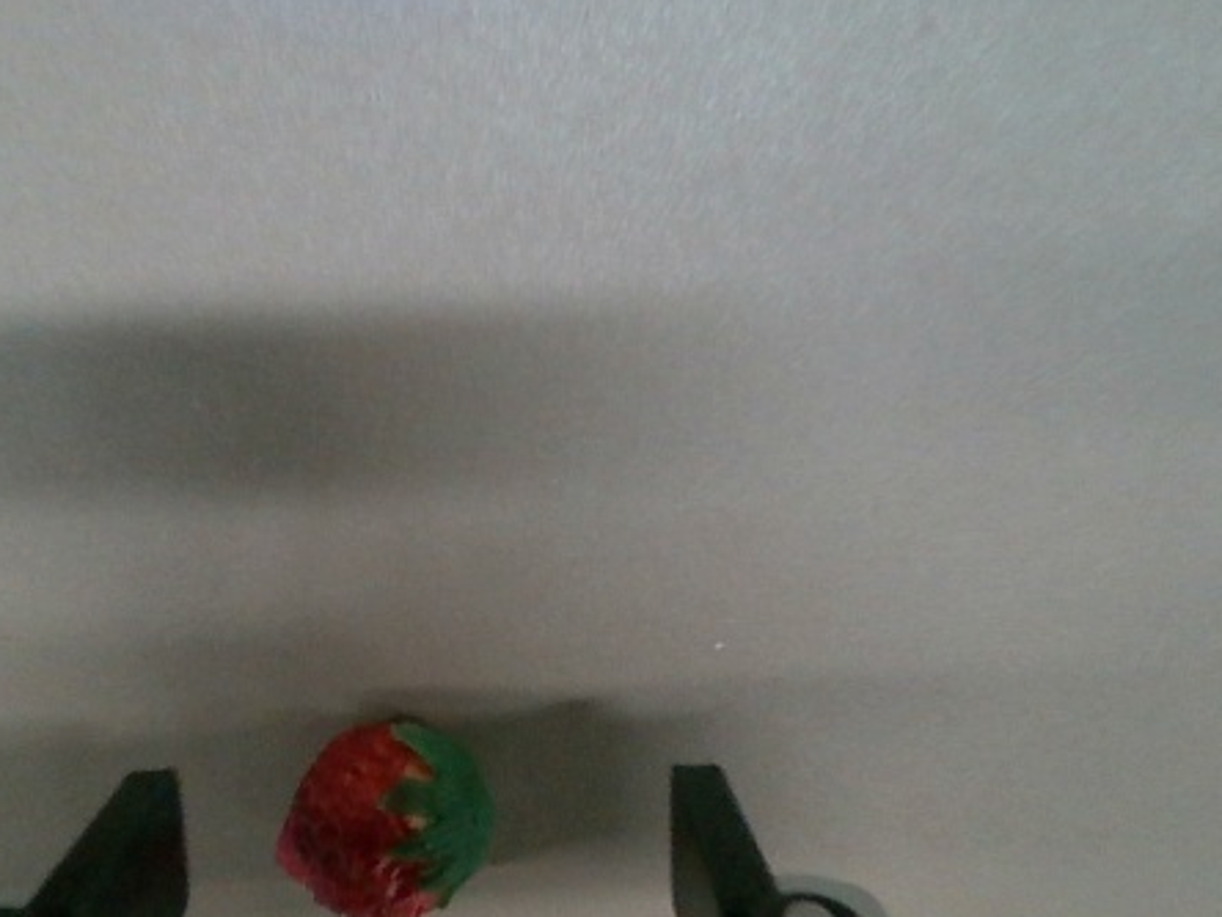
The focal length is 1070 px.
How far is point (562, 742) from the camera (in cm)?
17.8
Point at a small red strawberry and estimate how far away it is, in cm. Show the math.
Location: (389, 827)
Endpoints: (321, 901), (456, 745)
Size in the image = √((456 − 321)² + (901 − 745)²) = 206 px
True size ≈ 3.0 cm
Depth = focal length × true size / size in the image = 1070 × 3.0 / 206 = 15.6 cm
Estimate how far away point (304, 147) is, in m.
0.16
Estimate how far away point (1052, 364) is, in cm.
16.7
